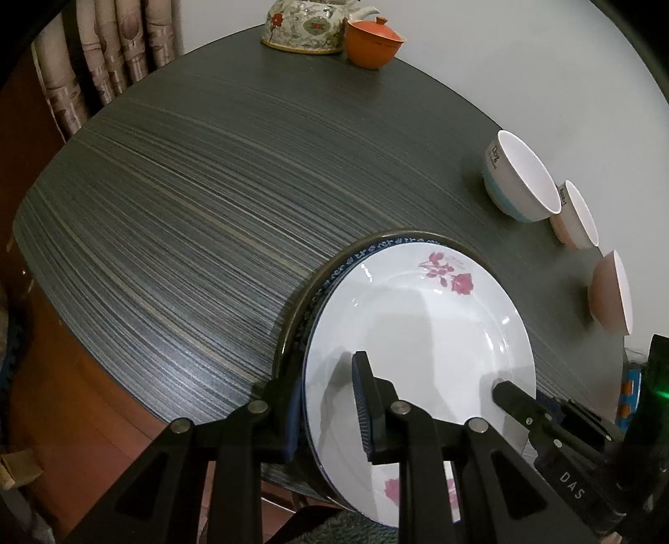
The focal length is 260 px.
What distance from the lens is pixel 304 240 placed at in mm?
176

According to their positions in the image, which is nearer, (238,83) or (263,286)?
(263,286)

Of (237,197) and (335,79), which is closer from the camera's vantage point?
(237,197)

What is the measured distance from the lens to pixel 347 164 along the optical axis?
216mm

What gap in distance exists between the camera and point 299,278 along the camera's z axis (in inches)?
6.47

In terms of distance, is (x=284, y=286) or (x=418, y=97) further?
(x=418, y=97)

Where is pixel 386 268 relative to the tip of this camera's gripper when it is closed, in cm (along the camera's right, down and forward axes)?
(3.1, -4.3, 1.3)

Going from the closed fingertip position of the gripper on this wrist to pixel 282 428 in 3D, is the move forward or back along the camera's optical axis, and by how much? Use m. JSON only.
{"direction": "back", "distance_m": 0.062}

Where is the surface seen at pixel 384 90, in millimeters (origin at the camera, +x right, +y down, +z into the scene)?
(75, -276, 292)

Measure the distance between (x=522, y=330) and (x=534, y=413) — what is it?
65 mm

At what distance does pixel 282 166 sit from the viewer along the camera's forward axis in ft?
0.64

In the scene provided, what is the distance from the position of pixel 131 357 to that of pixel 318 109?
0.28 metres

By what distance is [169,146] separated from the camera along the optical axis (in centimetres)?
16.7

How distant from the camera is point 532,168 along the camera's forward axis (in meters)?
0.24

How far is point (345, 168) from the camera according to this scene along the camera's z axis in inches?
8.40

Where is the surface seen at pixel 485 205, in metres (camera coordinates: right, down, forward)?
(0.182, -0.094, 0.262)

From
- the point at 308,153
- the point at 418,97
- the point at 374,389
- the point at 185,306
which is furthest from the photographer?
the point at 418,97

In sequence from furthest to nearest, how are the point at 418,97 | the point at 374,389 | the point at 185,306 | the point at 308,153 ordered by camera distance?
1. the point at 418,97
2. the point at 308,153
3. the point at 185,306
4. the point at 374,389

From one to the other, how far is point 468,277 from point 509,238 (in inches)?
6.54

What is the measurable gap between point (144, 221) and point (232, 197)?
0.220ft

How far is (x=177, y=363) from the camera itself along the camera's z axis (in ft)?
0.41

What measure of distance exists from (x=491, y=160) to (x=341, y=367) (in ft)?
0.87

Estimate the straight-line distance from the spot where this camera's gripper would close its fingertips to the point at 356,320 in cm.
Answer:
2.2

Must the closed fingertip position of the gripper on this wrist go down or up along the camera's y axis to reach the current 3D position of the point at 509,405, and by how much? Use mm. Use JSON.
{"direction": "down", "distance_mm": 55}

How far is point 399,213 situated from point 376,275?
0.314 ft

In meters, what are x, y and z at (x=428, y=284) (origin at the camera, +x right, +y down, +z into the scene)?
(0.061, 0.000, 0.156)

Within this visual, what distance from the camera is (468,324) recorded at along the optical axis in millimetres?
163
